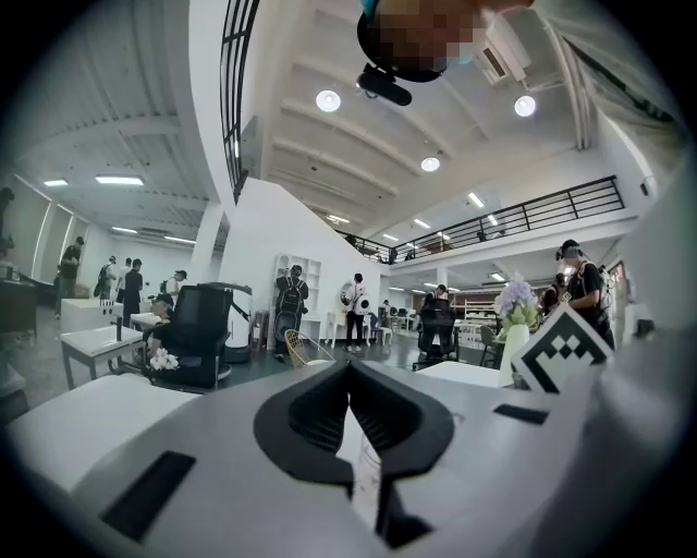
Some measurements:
**Question:** Which is farther away in this picture, point column 209, row 294 or point column 296, row 226? Answer in JSON.
**Answer:** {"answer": "point column 296, row 226"}

**Question:** Need to know if point column 341, row 213 is further from the camera than point column 491, row 262. Answer in JSON.
**Answer:** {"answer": true}

**Question:** Find the depth of point column 403, row 213. Measure in m. Answer in JSON.
**Answer:** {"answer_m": 7.64}

**Question:** Find out if point column 340, row 295 is farther than 9 m from the camera
Answer in JSON.
**Answer:** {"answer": false}

**Question:** please estimate depth for point column 221, row 379
Measure in m. Answer in JSON.
**Answer:** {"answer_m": 1.42}

